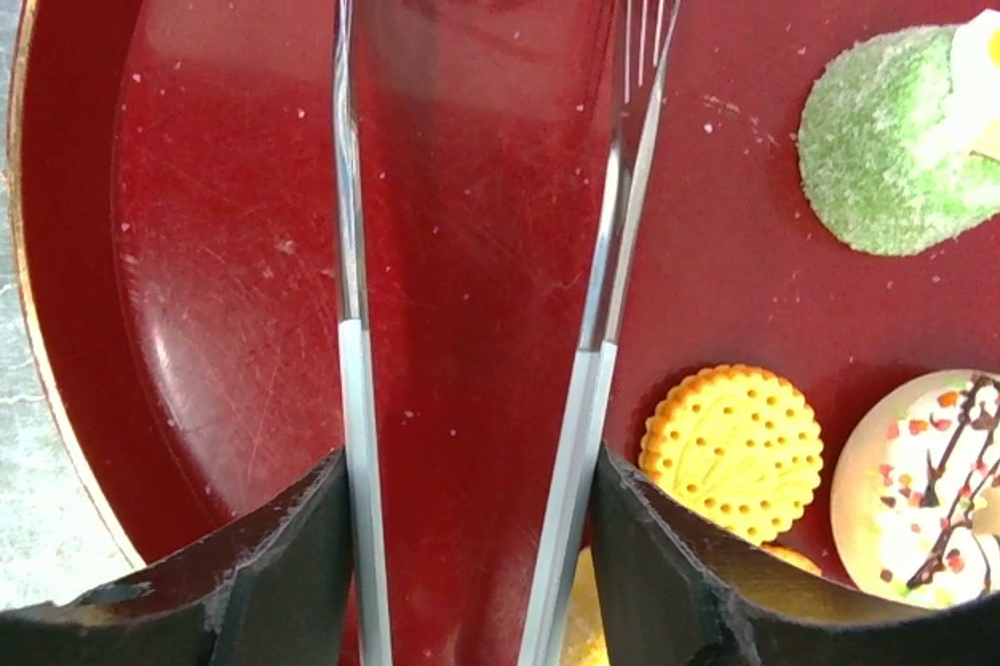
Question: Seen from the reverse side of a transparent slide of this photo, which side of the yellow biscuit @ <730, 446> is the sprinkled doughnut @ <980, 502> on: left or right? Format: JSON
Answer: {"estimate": "left"}

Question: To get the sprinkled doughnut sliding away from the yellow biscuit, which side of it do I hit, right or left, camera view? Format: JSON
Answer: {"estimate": "left"}

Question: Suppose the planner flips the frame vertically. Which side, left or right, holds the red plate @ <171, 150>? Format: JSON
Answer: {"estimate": "left"}

